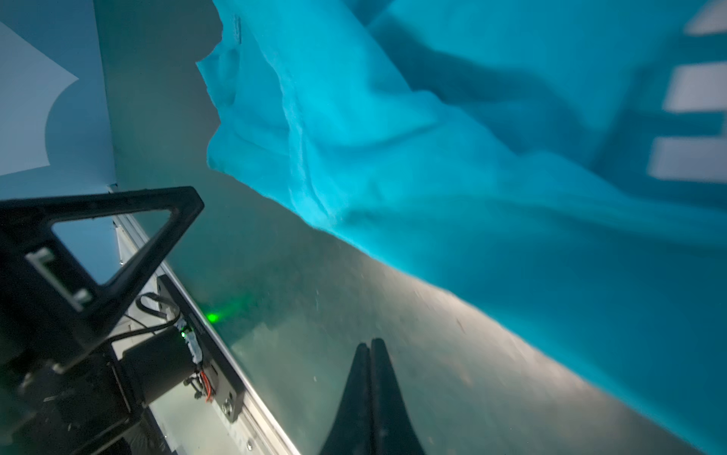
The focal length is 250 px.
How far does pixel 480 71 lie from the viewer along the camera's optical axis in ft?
0.278

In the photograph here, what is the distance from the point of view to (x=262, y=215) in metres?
0.188

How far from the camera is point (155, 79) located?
241 millimetres

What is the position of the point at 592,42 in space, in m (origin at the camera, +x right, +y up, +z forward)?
(0.064, 0.045, 0.071)

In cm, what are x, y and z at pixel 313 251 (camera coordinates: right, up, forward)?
(-3.2, -2.2, 16.4)

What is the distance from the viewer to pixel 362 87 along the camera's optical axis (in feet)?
0.280

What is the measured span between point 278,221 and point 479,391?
0.483 feet

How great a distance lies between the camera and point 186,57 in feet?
0.662

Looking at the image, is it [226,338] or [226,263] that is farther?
[226,338]

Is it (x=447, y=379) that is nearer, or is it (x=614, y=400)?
(x=614, y=400)

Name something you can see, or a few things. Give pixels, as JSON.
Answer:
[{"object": "teal t-shirt", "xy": [471, 177]}]

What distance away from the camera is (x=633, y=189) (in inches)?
2.91

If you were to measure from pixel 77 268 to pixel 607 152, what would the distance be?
199mm

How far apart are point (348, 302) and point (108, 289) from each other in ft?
0.376

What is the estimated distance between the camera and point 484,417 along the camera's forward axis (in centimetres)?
11.9

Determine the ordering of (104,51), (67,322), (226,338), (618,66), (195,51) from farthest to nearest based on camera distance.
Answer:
(104,51)
(226,338)
(195,51)
(67,322)
(618,66)

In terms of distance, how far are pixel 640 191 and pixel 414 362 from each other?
0.374 feet

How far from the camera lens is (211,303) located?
27.9 centimetres
